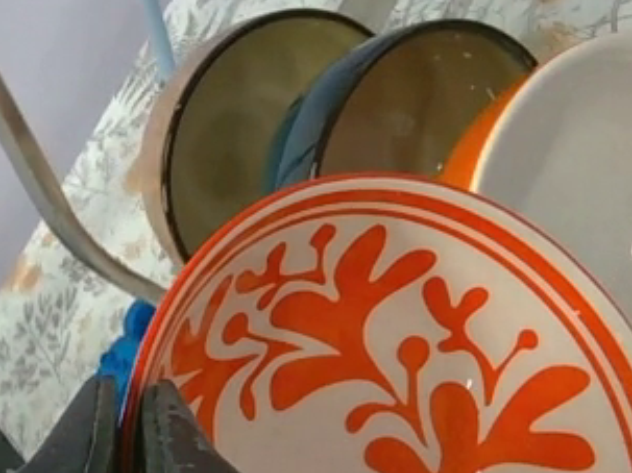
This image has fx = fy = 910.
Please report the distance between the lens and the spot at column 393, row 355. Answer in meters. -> Somewhere near 0.173 meters.
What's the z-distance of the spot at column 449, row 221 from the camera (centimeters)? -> I'd say 17.2 centimeters.
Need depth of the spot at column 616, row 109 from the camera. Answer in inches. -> Roughly 11.7 inches from the viewpoint.
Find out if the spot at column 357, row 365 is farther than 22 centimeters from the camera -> No.
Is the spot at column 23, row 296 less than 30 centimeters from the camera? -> No.
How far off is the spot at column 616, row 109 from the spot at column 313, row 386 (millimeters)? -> They're about 171 millimeters apart.
